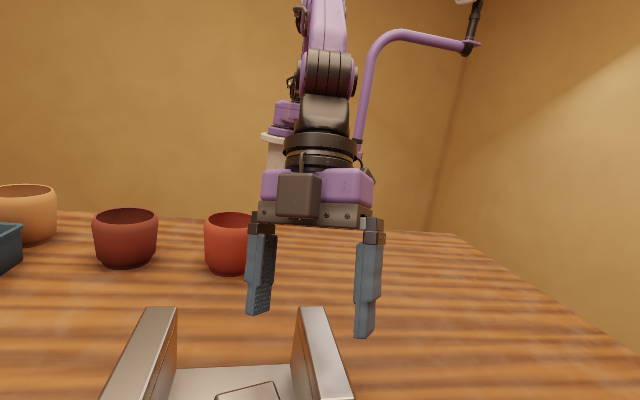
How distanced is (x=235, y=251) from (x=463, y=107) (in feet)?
8.94

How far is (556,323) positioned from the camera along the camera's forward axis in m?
0.53

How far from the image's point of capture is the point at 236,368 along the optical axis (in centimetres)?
32.1

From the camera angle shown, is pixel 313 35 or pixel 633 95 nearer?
pixel 313 35

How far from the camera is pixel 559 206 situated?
70.91 inches

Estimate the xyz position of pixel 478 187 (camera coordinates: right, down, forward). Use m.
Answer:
(1.240, -0.098, 2.440)

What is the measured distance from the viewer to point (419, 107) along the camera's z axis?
2731 millimetres

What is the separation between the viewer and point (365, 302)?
0.24m

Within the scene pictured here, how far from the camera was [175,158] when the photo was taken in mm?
2449

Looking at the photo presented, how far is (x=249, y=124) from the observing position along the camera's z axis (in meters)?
2.49

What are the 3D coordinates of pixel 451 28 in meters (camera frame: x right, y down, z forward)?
(1.091, -1.423, 2.588)

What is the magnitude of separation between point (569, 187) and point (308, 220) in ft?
6.75

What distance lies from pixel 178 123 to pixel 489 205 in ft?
7.94

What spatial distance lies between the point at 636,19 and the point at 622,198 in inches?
34.11

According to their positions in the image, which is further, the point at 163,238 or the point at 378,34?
the point at 378,34

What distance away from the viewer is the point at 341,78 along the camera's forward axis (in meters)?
0.28

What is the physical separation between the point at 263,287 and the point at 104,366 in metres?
0.20

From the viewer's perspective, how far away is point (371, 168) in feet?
9.21

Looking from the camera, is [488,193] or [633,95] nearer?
[633,95]

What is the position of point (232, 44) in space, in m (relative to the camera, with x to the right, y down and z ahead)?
(-0.645, -1.146, 2.299)

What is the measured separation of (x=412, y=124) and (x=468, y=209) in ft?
2.86

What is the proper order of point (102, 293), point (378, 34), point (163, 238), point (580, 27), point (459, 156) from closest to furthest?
point (102, 293) → point (163, 238) → point (580, 27) → point (378, 34) → point (459, 156)

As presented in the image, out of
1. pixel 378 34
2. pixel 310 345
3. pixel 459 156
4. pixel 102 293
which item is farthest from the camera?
pixel 459 156
